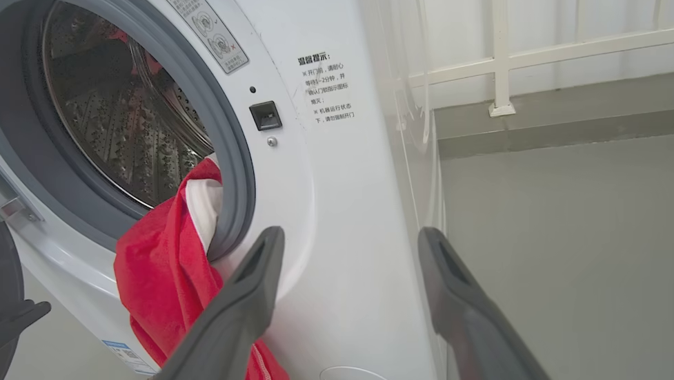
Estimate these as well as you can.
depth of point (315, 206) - 28 cm.
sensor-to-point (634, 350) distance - 45 cm.
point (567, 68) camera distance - 95 cm.
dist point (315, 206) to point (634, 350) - 51 cm.
